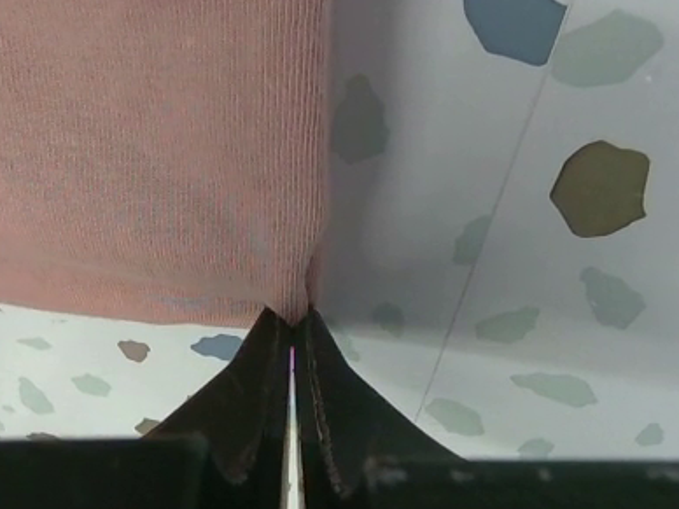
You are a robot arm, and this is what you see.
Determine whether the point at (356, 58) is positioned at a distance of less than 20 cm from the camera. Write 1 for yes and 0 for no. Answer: 1
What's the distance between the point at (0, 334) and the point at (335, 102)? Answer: About 14.0 cm.
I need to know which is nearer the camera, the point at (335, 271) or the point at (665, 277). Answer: The point at (665, 277).
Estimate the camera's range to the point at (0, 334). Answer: About 19.7 cm.
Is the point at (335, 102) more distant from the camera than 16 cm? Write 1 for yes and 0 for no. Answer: 0
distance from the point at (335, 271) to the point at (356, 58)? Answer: About 4.9 cm.
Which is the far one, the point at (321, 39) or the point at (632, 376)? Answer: The point at (632, 376).
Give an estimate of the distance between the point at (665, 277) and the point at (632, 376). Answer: About 2.8 cm.
